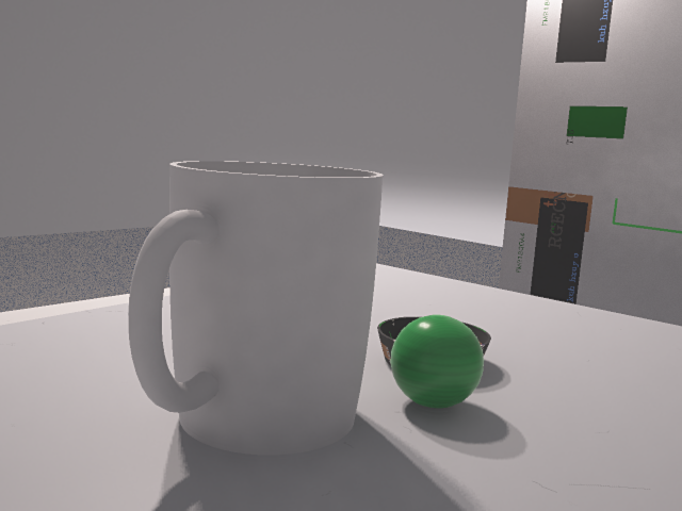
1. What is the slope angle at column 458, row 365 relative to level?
77 deg.
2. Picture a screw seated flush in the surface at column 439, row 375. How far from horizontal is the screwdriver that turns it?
2 deg.
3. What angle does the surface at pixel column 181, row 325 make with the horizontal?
87 deg.
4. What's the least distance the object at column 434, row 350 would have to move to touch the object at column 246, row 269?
15 mm.
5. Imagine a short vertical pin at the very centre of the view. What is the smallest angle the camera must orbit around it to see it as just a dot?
80 deg.
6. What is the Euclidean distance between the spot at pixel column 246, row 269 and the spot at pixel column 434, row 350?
92 mm.
